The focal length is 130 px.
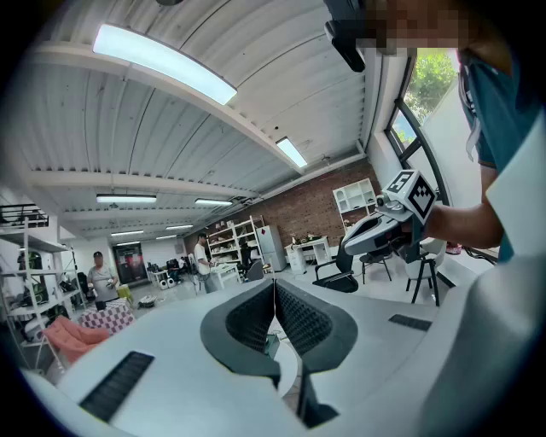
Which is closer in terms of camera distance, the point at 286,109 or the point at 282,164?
the point at 286,109

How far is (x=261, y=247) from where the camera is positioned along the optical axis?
6.973 meters

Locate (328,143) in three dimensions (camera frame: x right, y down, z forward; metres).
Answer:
(2.199, -3.044, 4.654)

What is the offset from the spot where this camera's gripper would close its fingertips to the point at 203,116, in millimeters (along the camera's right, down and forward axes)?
(-1557, -2237, 2026)

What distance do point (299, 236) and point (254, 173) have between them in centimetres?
408.8

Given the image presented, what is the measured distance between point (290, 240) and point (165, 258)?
973.9 cm

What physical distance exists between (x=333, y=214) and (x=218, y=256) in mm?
8046

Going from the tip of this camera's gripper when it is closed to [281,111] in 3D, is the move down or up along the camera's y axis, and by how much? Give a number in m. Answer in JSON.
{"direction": "up", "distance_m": 2.698}

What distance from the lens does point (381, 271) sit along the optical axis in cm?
333.7

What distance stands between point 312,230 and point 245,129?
5.647 m

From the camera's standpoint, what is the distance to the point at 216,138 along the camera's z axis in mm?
2916

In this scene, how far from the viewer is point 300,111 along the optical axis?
278.6 centimetres

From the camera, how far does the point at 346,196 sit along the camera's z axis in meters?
5.482

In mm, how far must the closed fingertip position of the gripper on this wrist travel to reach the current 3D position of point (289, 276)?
6061

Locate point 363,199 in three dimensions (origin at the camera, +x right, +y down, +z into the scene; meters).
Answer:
(4.036, -0.838, 5.179)

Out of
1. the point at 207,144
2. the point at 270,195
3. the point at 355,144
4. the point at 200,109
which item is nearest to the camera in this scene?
the point at 200,109

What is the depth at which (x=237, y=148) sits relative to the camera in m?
3.607

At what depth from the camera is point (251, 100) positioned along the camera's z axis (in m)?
2.143

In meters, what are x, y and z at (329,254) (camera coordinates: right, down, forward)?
(2.642, 1.812, 5.860)

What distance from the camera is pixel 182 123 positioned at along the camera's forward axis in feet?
6.737

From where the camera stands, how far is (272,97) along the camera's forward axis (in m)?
2.207

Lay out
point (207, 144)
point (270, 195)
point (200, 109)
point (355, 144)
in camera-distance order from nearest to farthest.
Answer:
point (200, 109)
point (207, 144)
point (355, 144)
point (270, 195)

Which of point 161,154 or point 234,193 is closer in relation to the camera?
point 161,154

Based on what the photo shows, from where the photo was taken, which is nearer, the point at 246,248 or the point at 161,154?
the point at 161,154

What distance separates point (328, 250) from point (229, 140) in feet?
19.451

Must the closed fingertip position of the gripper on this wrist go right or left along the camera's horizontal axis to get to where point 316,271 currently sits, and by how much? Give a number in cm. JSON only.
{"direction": "right", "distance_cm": 103.5}

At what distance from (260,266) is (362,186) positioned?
5.601 meters
